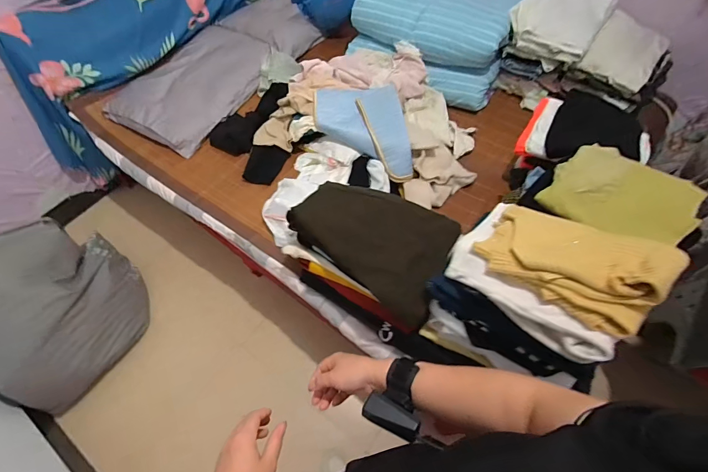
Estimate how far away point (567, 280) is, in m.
0.565
